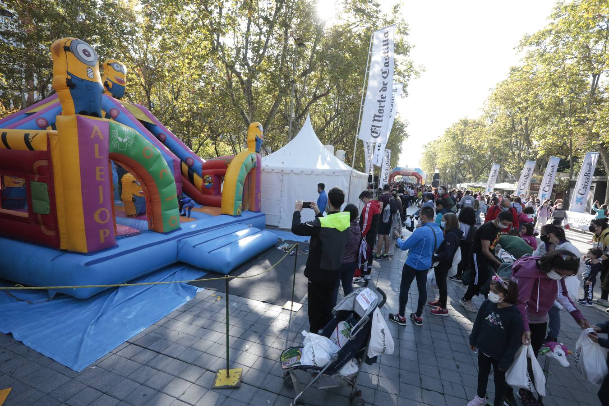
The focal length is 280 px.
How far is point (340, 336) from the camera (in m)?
2.637
